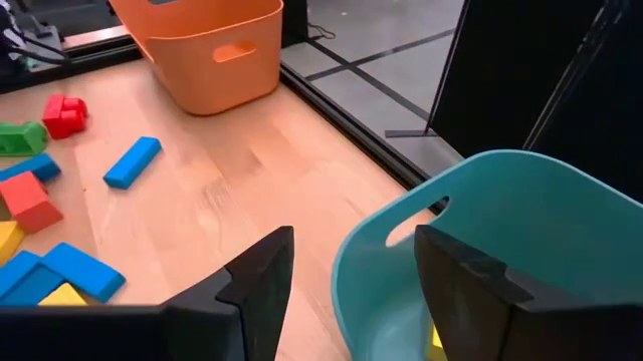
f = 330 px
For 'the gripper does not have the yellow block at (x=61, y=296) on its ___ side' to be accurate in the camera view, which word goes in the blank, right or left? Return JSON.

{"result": "right"}

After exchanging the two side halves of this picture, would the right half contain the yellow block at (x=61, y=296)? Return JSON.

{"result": "yes"}

